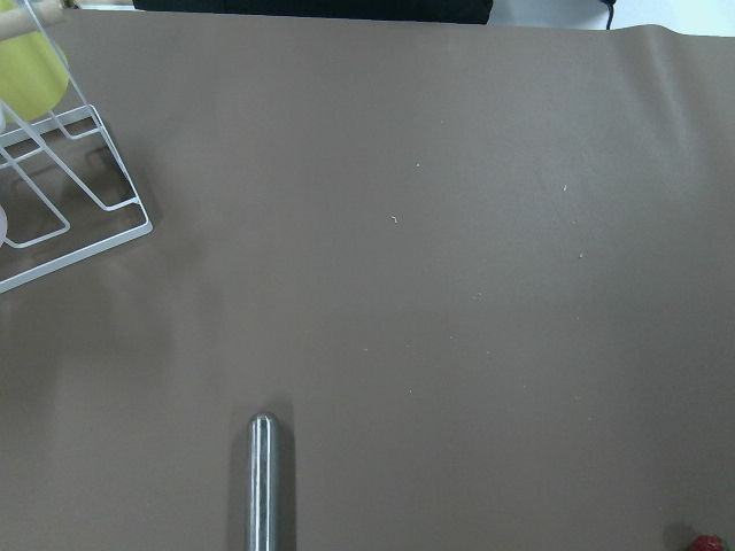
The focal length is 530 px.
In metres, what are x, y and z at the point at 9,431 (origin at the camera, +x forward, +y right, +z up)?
(0.384, -0.259, -0.110)

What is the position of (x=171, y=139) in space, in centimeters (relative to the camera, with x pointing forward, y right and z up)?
(48.4, -17.8, 12.6)

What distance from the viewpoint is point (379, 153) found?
51.0cm

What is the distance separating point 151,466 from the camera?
15.33 inches

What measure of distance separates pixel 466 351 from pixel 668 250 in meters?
0.235

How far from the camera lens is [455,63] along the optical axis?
1.839ft

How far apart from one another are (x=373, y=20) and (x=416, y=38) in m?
0.058

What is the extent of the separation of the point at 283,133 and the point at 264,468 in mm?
298

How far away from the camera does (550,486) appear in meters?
0.424

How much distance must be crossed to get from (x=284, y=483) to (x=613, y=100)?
50.6 cm

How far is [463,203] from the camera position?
50.3 centimetres

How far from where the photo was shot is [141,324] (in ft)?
1.391

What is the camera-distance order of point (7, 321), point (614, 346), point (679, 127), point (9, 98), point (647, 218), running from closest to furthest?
point (9, 98), point (7, 321), point (614, 346), point (647, 218), point (679, 127)

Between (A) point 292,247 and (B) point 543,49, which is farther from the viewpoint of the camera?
(B) point 543,49

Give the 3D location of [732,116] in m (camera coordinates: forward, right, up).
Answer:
(0.589, 0.403, 0.180)

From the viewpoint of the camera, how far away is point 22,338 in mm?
408

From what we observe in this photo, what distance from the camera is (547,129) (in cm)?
54.7

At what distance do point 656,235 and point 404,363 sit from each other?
0.936ft

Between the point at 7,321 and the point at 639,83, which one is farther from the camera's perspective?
the point at 639,83

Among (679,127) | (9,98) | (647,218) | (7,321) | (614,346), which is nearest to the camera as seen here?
(9,98)

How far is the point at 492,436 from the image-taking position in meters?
0.431

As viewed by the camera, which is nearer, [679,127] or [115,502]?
[115,502]

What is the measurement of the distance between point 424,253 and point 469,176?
0.095 metres
